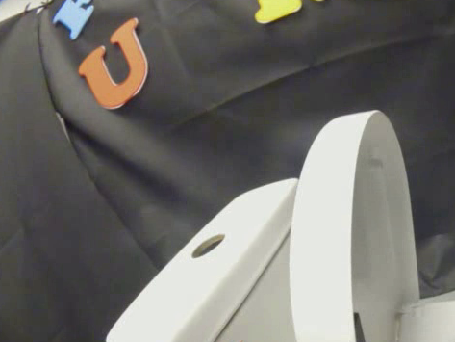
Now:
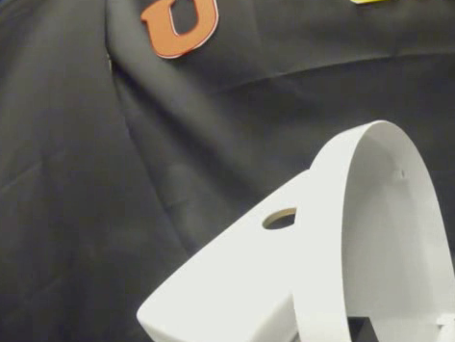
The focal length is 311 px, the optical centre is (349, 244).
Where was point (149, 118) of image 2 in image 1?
[110, 167]
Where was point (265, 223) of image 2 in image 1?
[196, 251]
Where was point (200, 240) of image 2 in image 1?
hidden
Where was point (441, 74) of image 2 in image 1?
[361, 73]
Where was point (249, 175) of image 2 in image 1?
[213, 206]
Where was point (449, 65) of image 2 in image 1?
[367, 63]
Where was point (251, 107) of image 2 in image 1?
[196, 141]
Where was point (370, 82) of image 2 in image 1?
[297, 95]
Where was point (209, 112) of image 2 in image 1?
[160, 152]
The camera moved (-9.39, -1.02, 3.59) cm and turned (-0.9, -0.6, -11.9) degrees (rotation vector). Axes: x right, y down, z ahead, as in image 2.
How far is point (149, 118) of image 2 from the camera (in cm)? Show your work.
Same point in image 1: (110, 167)
Lens distortion: too large to triangulate
Estimated depth ≈ 84.3 cm
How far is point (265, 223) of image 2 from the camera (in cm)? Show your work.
Same point in image 1: (196, 251)
Lens distortion: too large to triangulate
Estimated depth ≈ 35.1 cm
